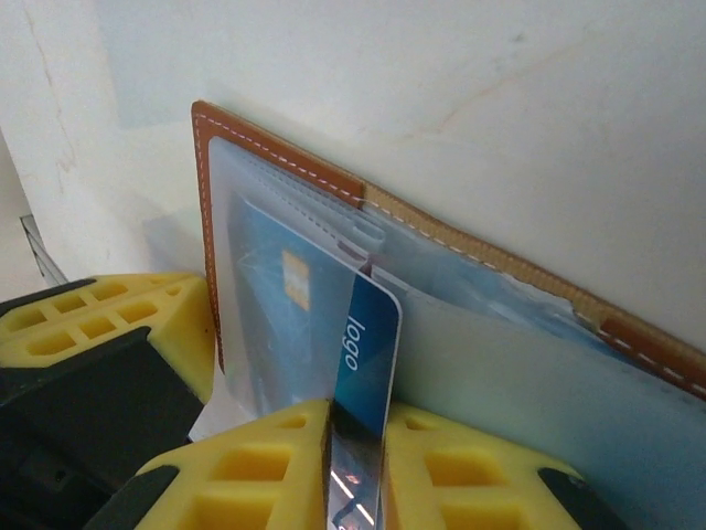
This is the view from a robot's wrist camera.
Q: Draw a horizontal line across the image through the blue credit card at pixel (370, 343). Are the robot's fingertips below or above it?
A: below
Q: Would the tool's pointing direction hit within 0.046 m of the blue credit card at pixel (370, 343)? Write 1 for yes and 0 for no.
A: 1
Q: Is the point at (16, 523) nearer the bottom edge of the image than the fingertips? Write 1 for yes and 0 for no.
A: 1
